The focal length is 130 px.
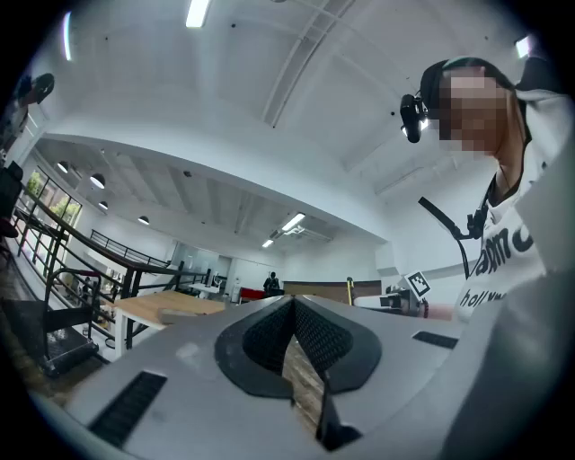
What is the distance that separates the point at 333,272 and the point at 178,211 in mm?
7618

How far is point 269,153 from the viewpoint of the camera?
1.729 m

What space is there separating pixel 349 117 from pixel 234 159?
1.836 m

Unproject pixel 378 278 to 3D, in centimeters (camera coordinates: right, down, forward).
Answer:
(191.5, 108.3, 254.1)

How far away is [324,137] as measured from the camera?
6.761 ft

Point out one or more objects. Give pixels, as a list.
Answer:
- box [184, 314]

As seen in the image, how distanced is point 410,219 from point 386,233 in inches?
22.19

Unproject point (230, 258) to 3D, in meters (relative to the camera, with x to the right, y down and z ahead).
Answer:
(-2.958, 1.452, 6.331)

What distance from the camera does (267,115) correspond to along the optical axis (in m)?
1.784

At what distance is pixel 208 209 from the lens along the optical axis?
211.29 inches

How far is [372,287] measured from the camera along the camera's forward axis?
2.607 m

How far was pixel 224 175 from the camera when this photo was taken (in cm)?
139.3

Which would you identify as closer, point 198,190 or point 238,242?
point 198,190

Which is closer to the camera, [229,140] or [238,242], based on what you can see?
[229,140]

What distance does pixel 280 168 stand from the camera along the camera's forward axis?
1.714 m

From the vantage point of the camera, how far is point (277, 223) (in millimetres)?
5372

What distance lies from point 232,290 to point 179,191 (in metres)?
4.781

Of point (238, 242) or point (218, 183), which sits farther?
point (238, 242)
